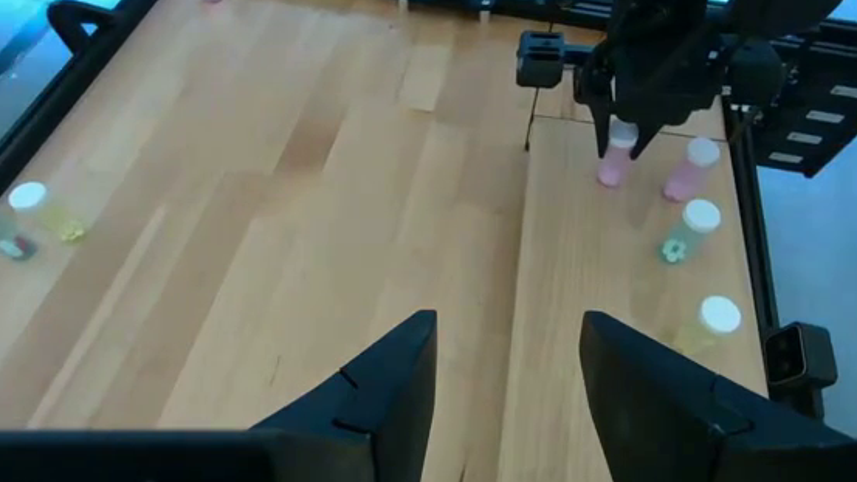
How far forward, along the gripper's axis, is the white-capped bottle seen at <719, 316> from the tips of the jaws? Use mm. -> Approximately 206 millimeters.
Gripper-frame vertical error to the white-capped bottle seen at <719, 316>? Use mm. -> 99 millimeters down.
